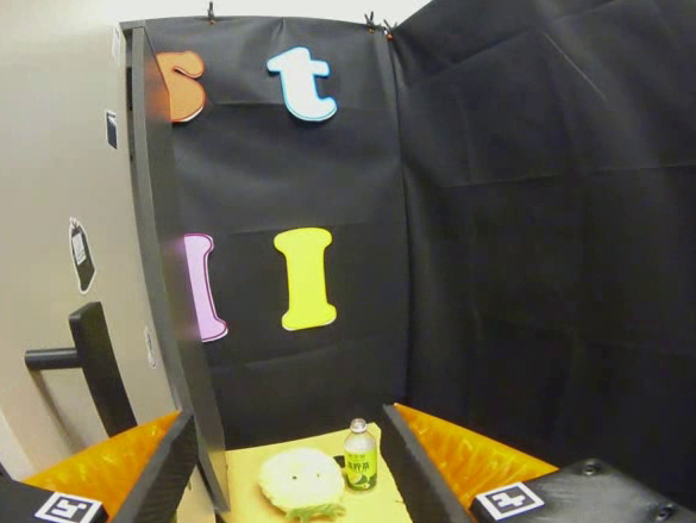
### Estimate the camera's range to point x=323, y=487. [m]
0.589m from the camera.

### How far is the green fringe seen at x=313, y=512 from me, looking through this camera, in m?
0.561m.

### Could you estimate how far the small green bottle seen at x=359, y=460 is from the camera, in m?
About 0.604m from the camera.

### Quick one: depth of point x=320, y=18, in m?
The camera is 0.960m from point x=320, y=18.

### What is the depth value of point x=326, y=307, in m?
I'd estimate 1.032m.

